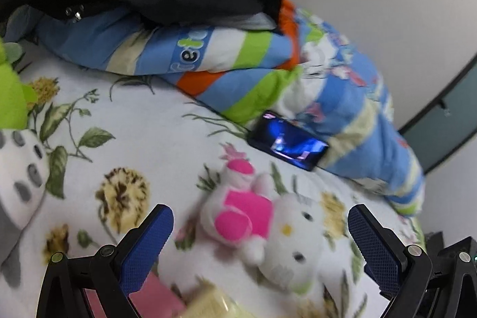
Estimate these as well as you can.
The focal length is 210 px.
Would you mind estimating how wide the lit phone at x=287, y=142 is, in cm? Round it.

roughly 7 cm

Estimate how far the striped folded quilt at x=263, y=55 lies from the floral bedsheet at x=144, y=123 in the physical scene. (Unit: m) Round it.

roughly 0.23 m

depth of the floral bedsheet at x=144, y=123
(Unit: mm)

roughly 291 mm

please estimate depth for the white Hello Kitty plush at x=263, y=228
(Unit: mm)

roughly 231 mm

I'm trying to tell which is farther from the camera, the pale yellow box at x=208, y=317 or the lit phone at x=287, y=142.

the lit phone

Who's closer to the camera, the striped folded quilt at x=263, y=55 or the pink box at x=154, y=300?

the pink box

